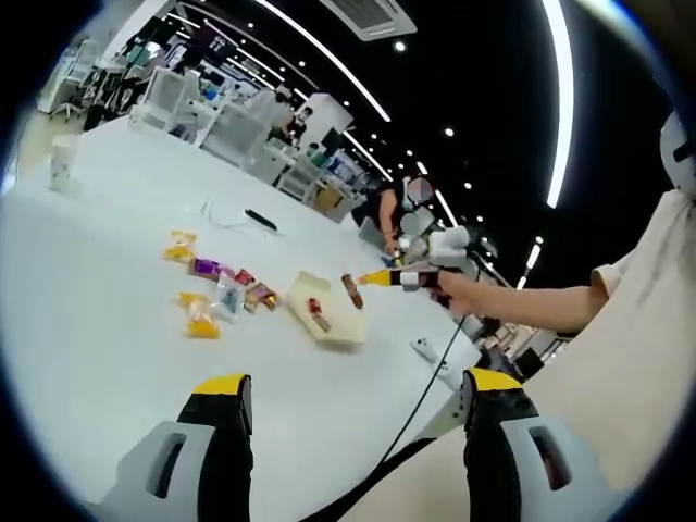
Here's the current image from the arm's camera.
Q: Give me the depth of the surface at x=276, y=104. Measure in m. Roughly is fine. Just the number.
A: 1.7
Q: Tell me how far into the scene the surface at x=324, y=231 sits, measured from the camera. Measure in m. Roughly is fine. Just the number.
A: 1.1
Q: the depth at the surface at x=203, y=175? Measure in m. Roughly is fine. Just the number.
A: 0.6
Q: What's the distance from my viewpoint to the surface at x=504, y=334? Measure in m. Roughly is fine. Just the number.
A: 4.8
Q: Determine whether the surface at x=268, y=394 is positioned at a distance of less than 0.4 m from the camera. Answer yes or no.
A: yes
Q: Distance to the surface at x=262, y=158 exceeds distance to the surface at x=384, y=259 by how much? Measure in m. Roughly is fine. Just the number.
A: 0.8
